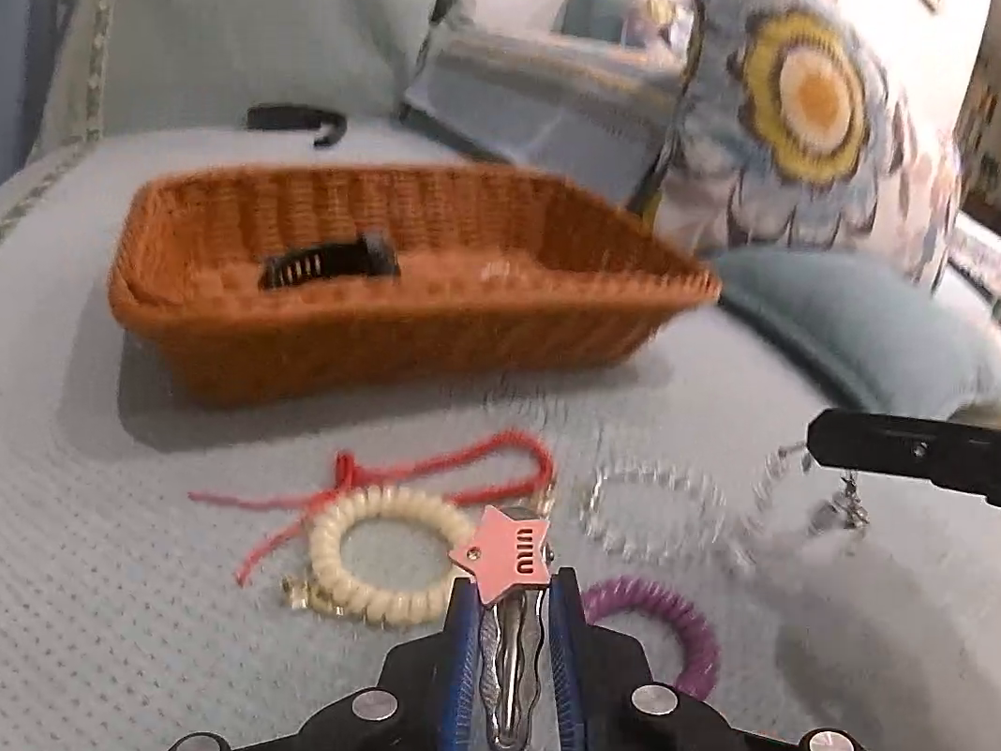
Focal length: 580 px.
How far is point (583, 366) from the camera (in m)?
0.305
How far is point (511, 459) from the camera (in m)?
0.232
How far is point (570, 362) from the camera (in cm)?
29.6
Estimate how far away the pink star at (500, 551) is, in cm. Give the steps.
Physical size ≈ 2.0 cm
Opposite edges: (458, 566), (545, 537)
Apparent size = sqrt((545 - 458)^2 + (566 - 537)^2) = 92 px
Distance from the camera = focal length * physical size / apparent size = 580 * 2.0 / 92 = 12.6 cm
